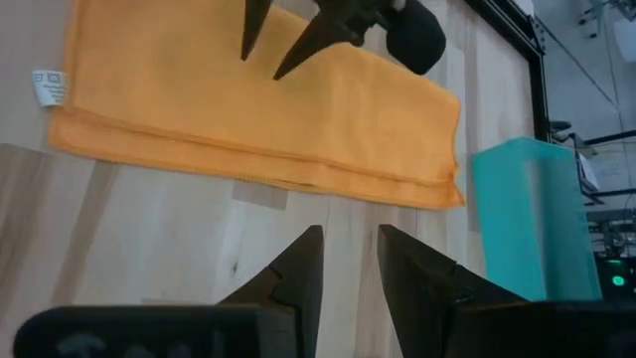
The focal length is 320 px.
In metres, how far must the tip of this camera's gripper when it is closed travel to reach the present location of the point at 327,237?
0.18

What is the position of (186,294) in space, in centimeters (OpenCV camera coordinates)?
(-8.8, 7.5, 21.2)

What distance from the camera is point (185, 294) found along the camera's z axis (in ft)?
0.69

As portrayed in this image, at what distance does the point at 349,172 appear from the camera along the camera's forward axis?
0.31m

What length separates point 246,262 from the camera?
0.24 meters

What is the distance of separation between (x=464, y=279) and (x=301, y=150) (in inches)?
8.76

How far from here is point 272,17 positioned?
28.5 cm

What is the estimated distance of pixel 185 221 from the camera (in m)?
0.22

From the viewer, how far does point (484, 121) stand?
0.49 m

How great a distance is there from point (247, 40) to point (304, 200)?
13.3 cm

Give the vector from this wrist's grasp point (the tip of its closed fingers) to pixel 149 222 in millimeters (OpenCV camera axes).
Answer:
(-120, 8, 97)

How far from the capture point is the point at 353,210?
1.010 ft

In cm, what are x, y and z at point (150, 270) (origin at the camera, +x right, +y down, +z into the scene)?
(-10.7, 5.7, 20.2)

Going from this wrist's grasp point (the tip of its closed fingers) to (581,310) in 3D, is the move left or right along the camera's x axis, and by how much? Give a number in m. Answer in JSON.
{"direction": "right", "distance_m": 0.018}

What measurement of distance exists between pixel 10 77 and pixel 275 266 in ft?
0.69

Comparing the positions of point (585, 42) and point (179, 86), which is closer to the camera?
point (179, 86)

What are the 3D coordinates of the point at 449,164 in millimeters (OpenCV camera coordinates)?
(167, -21, 411)

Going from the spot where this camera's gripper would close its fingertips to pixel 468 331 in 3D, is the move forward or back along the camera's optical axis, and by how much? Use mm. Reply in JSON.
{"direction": "back", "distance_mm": 55}

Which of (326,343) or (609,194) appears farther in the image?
(609,194)

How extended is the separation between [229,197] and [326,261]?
102mm

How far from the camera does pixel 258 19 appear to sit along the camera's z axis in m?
0.22

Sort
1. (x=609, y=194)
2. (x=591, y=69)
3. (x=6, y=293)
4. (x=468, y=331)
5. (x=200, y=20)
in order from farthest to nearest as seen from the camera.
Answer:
(x=591, y=69), (x=609, y=194), (x=200, y=20), (x=6, y=293), (x=468, y=331)

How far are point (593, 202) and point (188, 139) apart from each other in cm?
367.5

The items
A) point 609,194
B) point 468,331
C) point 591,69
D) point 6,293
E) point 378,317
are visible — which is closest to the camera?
point 468,331

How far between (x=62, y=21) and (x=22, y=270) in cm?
15.0

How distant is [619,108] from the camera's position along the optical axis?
3.69m

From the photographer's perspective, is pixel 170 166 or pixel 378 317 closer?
pixel 170 166
